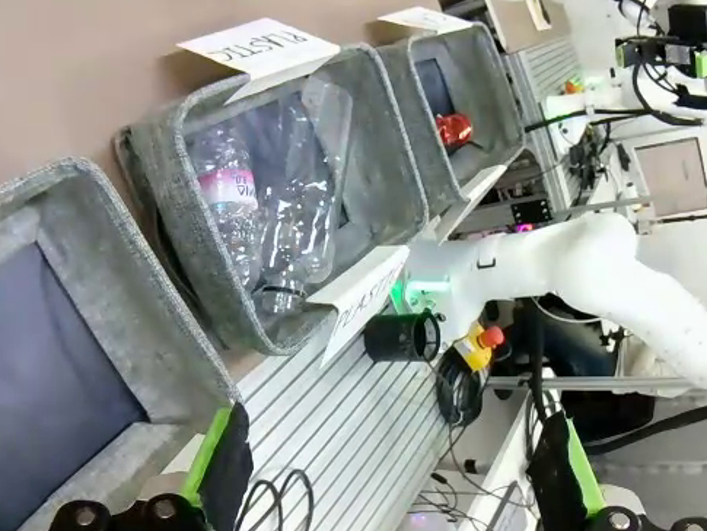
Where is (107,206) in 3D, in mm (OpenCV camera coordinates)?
(-160, -40, 318)

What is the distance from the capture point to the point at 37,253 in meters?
0.350

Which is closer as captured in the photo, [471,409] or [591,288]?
[591,288]

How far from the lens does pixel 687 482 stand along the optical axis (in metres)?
2.022

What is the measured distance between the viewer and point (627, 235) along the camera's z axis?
2.430 feet

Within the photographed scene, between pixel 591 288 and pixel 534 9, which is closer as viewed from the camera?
pixel 591 288

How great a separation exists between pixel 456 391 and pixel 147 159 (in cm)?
81.6

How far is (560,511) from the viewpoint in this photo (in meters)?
0.112

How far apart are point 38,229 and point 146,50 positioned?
0.659ft

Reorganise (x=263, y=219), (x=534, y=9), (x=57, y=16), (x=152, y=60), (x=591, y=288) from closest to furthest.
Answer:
1. (x=57, y=16)
2. (x=152, y=60)
3. (x=263, y=219)
4. (x=591, y=288)
5. (x=534, y=9)

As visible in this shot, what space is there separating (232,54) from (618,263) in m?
0.589

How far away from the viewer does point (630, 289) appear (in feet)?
2.257

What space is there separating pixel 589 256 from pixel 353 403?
0.432m

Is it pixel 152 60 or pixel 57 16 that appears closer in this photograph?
pixel 57 16

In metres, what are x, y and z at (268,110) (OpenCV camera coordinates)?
(-0.090, -0.167, 0.546)

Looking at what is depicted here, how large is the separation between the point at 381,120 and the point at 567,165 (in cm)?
161.3

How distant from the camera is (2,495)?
30.1 cm

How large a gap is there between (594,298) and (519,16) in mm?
1398

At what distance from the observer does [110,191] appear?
1.026ft

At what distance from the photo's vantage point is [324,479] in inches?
29.80

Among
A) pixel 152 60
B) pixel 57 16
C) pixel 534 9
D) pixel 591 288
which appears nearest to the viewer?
pixel 57 16

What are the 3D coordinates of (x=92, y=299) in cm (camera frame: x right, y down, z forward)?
(-19.9, 2.4, 37.0)

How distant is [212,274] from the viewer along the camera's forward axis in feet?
1.313
